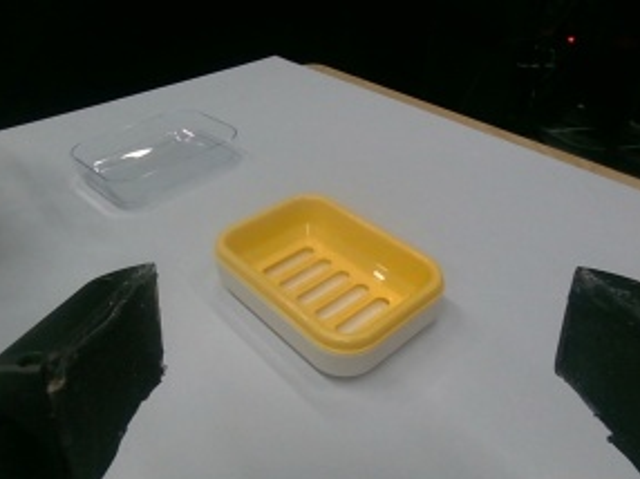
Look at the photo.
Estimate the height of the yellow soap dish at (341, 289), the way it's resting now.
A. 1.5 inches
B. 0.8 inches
A

